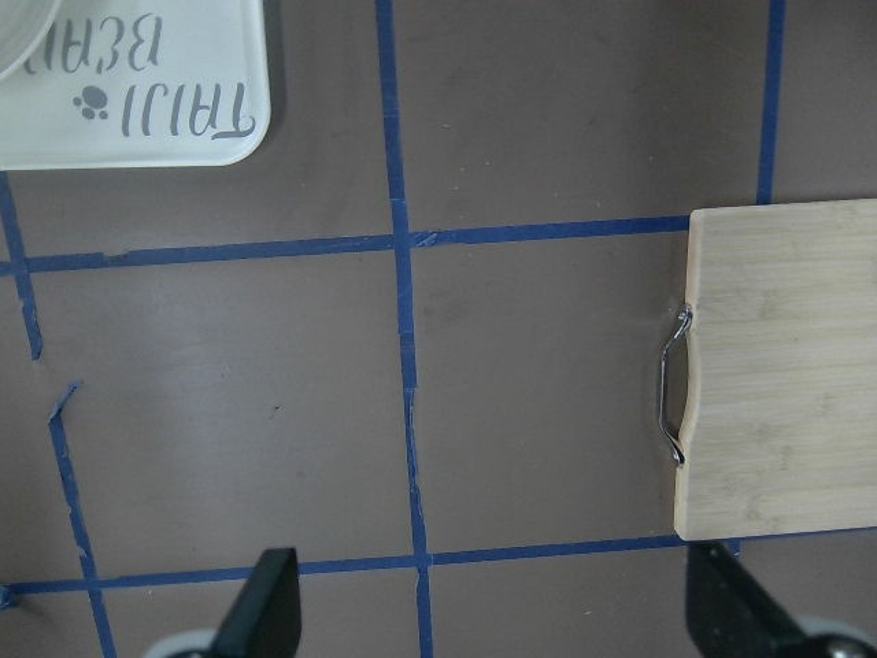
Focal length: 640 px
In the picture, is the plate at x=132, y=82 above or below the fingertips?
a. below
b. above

b

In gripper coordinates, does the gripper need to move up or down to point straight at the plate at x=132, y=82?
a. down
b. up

b

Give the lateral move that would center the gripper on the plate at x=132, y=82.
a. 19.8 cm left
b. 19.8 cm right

a

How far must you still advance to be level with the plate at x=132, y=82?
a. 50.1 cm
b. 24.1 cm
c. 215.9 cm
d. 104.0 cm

b

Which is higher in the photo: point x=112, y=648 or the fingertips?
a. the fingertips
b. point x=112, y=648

a

